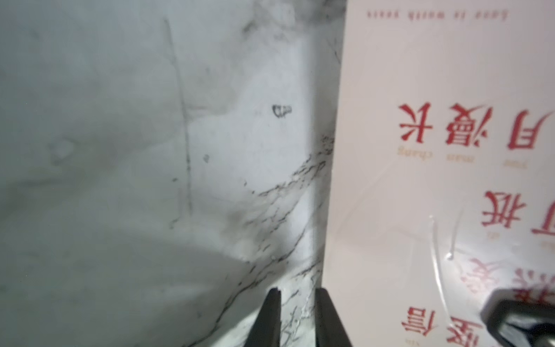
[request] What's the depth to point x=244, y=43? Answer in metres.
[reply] 0.074 metres
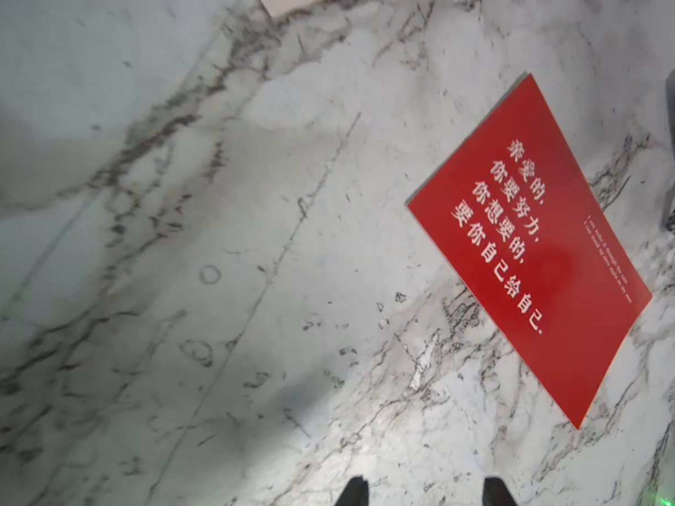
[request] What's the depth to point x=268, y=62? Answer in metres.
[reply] 0.129 metres
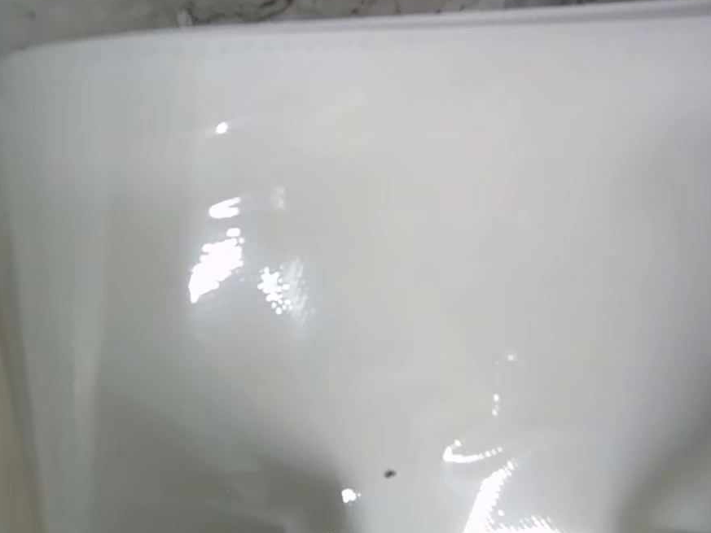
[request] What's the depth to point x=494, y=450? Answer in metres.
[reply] 0.118 metres
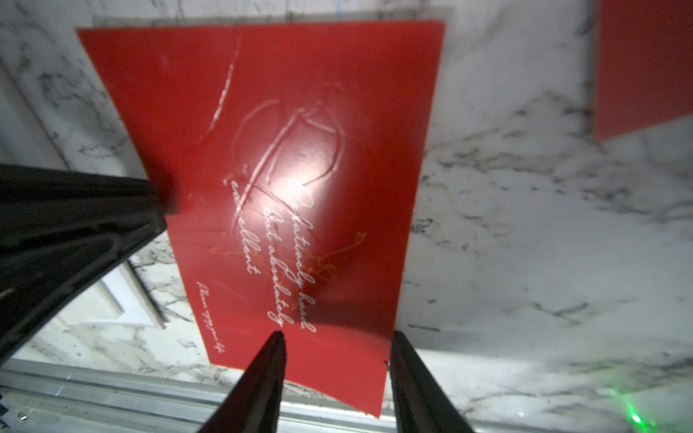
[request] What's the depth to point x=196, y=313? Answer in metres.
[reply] 0.118 metres
